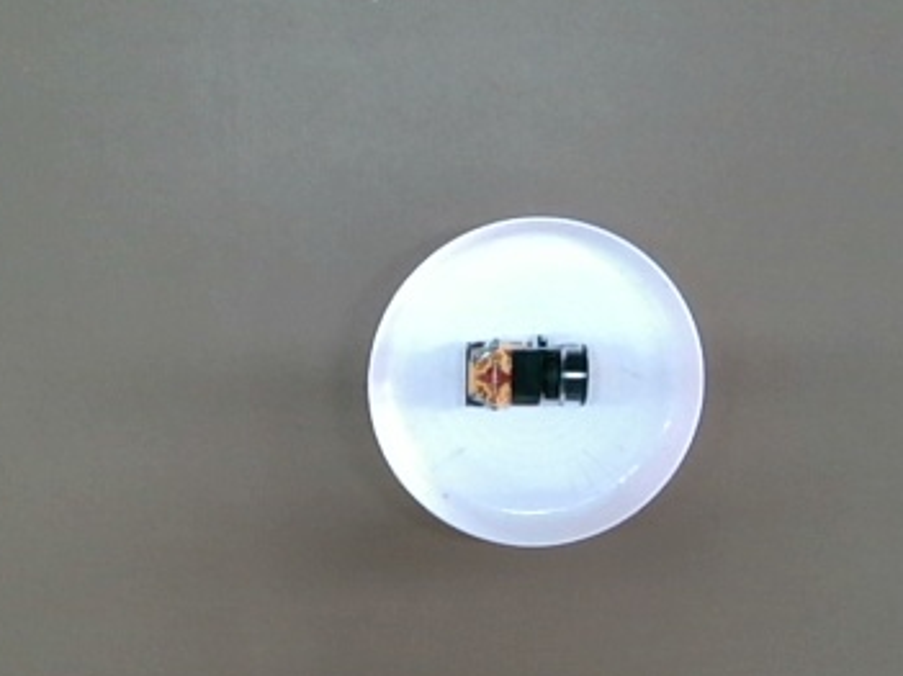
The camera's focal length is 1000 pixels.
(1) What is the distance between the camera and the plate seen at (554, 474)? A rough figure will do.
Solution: 23 inches
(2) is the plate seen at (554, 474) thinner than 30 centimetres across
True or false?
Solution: True
